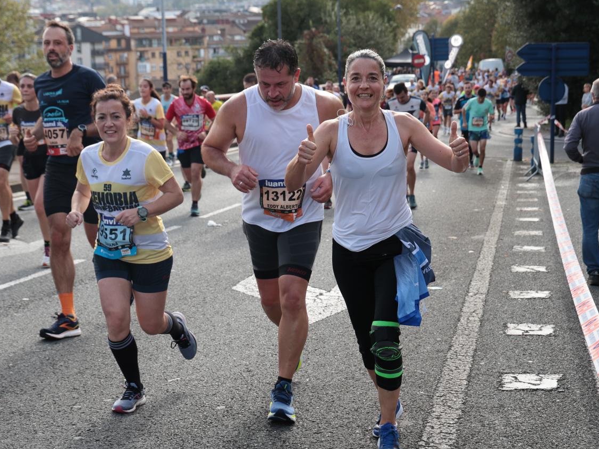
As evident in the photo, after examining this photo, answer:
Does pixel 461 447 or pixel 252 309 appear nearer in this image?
pixel 461 447

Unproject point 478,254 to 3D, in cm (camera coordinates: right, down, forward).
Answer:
(181, 30, 977)

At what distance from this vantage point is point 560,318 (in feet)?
22.6

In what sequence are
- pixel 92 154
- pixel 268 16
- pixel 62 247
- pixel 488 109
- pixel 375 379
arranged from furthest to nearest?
pixel 268 16 > pixel 488 109 > pixel 62 247 > pixel 92 154 > pixel 375 379

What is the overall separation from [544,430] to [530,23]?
3020cm

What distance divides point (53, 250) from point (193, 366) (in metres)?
1.45

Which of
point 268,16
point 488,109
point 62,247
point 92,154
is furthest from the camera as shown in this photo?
point 268,16

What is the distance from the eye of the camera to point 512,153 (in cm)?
2459

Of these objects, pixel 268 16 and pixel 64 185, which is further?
pixel 268 16

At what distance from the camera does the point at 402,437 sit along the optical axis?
4.55m

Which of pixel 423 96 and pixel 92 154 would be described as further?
pixel 423 96

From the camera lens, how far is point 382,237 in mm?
4363

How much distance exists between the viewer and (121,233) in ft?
16.5

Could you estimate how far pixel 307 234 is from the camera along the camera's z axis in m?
4.99

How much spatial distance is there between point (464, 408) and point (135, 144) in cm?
224

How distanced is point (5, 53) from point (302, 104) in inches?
2265

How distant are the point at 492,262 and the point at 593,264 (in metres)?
1.18

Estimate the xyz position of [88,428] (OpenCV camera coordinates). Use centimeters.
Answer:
(-105, 102, 476)

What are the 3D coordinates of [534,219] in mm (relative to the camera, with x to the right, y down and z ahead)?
(2978, -61, 12223)

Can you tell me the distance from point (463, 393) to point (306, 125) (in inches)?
66.1

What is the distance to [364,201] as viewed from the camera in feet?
14.4

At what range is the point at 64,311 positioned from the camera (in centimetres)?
665

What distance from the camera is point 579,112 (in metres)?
8.42
